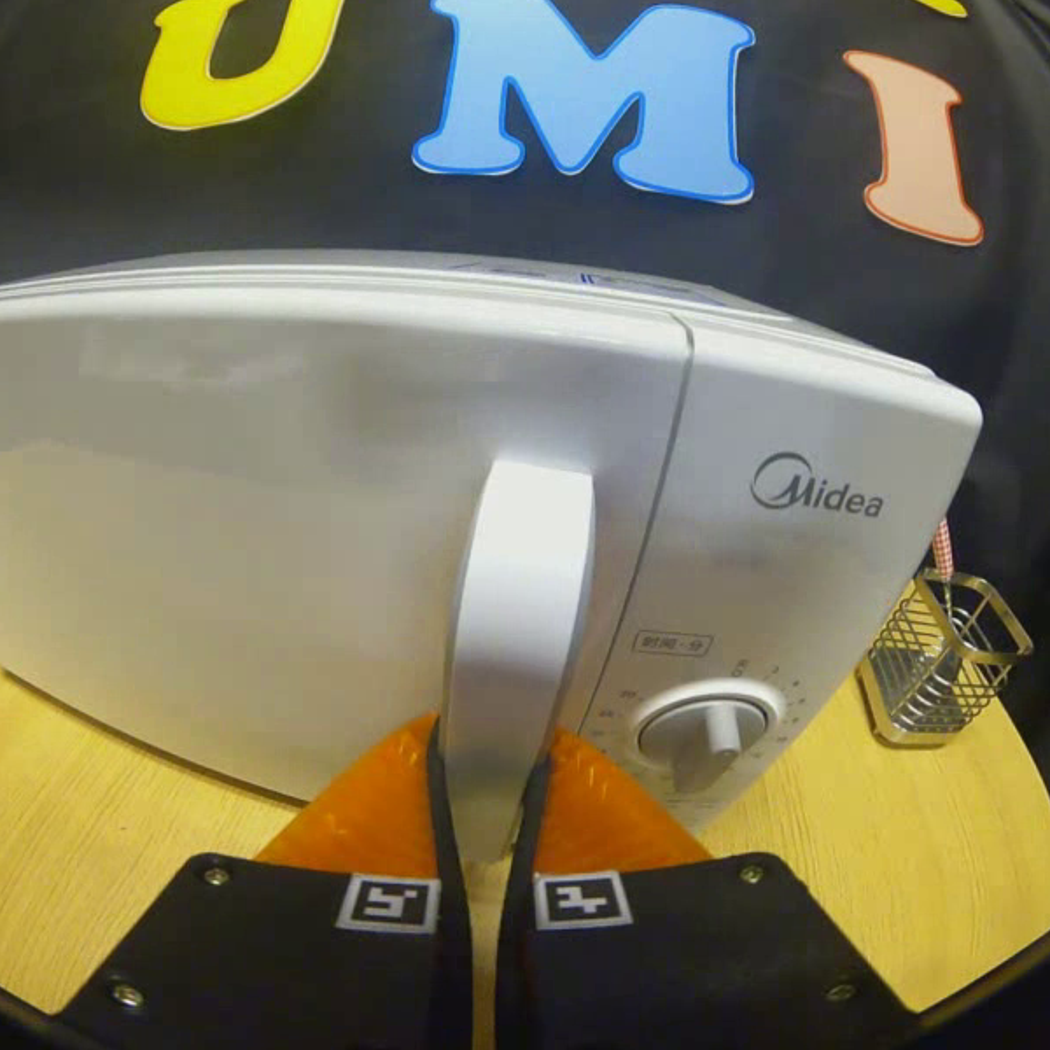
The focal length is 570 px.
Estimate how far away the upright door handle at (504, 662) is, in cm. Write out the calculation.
True span: about 2.0 cm
Endpoints: (452, 651), (565, 676)
Apparent span = sqrt((565 - 452)^2 + (676 - 651)^2) = 116 px
Distance = focal length * true span / apparent span = 570 * 2.0 / 116 = 9.8 cm
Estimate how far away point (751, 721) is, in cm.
12.9
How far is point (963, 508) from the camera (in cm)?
49.1
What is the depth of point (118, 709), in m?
0.198
